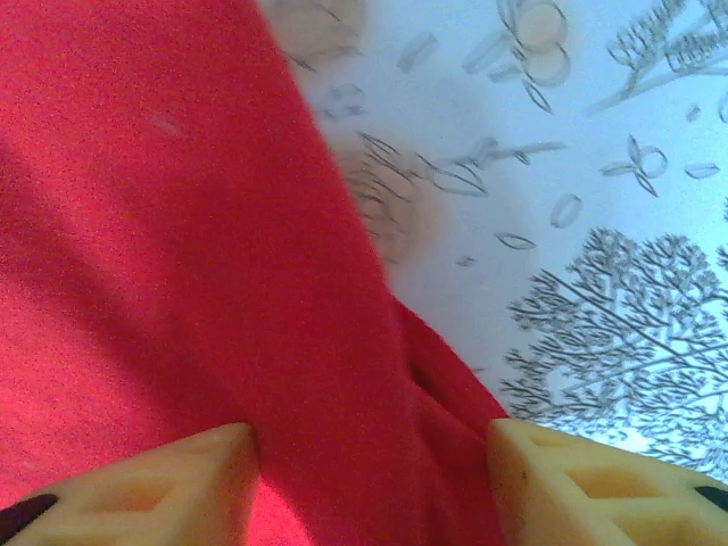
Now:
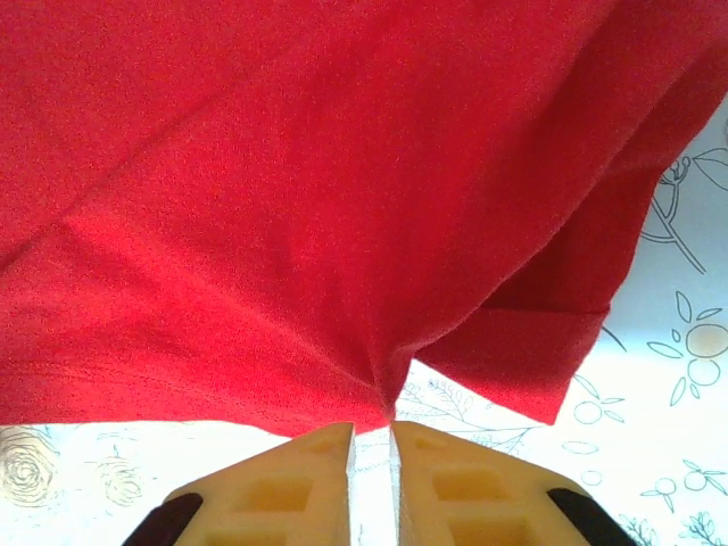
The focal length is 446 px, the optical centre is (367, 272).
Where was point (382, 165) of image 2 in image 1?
out of view
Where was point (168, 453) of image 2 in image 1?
out of view
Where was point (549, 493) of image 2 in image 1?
on the gripper
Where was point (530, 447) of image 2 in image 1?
out of view
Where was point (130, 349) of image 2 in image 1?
out of view
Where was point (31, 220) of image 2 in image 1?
out of view
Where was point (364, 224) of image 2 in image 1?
out of view
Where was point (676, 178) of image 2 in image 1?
out of view
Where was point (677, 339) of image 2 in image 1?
out of view
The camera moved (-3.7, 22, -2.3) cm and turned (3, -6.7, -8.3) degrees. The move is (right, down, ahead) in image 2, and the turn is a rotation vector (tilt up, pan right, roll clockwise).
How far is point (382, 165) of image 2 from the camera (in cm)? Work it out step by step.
Same point in image 1: out of view, so can't triangulate
Depth by eye ≈ 13.0 cm
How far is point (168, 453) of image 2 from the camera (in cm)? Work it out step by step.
Same point in image 1: out of view, so can't triangulate
Depth by eye ≈ 16.5 cm
